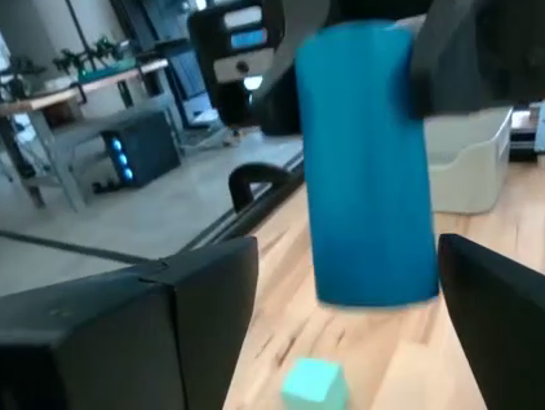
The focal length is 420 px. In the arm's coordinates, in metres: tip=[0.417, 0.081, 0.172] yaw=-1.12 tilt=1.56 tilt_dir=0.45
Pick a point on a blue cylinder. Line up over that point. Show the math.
Blue cylinder: at (364, 155)
Going straight down, the gripper lands at: (346, 254)
Error right in the image ≈ 0.008 m
Error up in the image ≈ -0.007 m (as if seen from straight overhead; perspective puts the point's pixel above the landing spot)
Image right, in the arm's axes = (cos(yaw), sin(yaw)) = (cos(-1.12), sin(-1.12)) = (0.436, -0.900)
Image up, in the arm's axes = (-sin(yaw), cos(yaw)) = (0.900, 0.436)
Move = error right * image right + error up * image up = 0.008 * (0.436, -0.900) + (-0.007) * (0.900, 0.436) = (-0.003, -0.010) m
Goal = tip + move = (0.417, 0.081) + (-0.003, -0.010) = (0.414, 0.071) m
Length of the move = sqrt((-0.003)^2 + (-0.010)^2) = 0.010 m
Lined up before the move (within 0.02 m)? 0.010 < 0.02, so yes
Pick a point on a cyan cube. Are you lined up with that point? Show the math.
Cyan cube: at (317, 391)
Going straight down, the gripper lands at: (346, 254)
Error right in the image ≈ -0.033 m
Error up in the image ≈ 0.097 m (as if seen from straight overhead; perspective puts the point's pixel below the landing spot)
Image right, in the arm's axes = (cos(yaw), sin(yaw)) = (cos(-1.12), sin(-1.12)) = (0.436, -0.900)
Image up, in the arm's axes = (-sin(yaw), cos(yaw)) = (0.900, 0.436)
Move = error right * image right + error up * image up = -0.033 * (0.436, -0.900) + 0.097 * (0.900, 0.436) = (0.073, 0.072) m
Goal = tip + move = (0.417, 0.081) + (0.073, 0.072) = (0.490, 0.153) m
Length of the move = sqrt(0.073^2 + 0.072^2) = 0.103 m
Lined up (within 0.02 m)? 0.103 >= 0.02, so no
